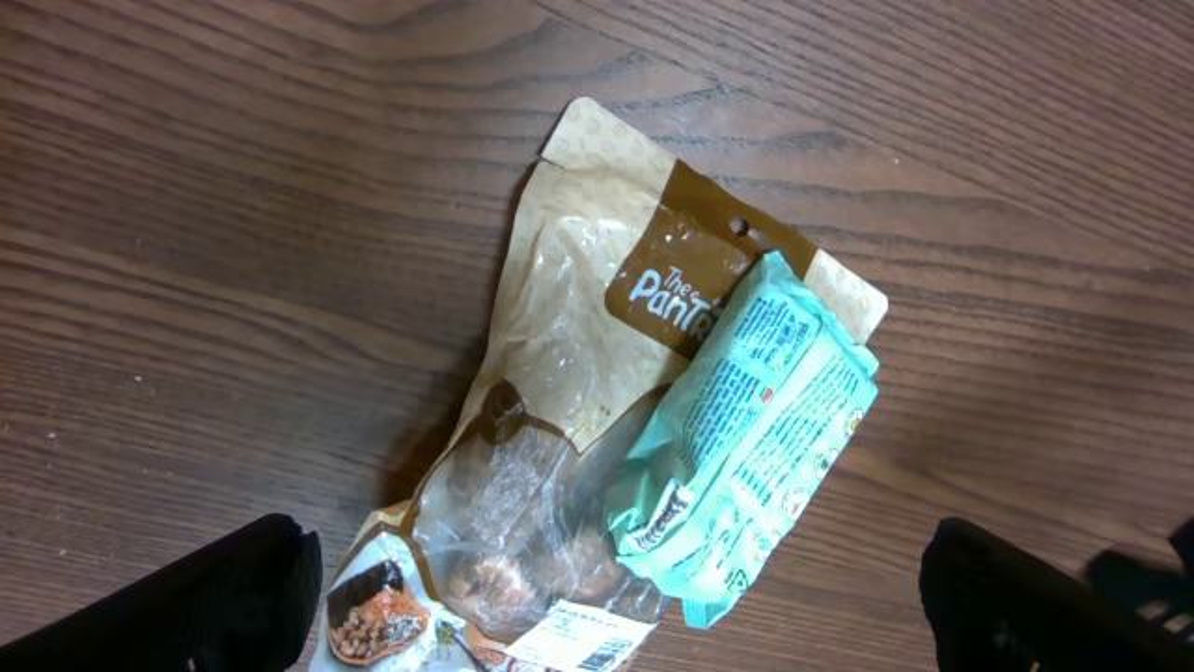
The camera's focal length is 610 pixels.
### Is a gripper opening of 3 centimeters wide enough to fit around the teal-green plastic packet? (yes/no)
no

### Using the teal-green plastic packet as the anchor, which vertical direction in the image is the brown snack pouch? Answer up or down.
up

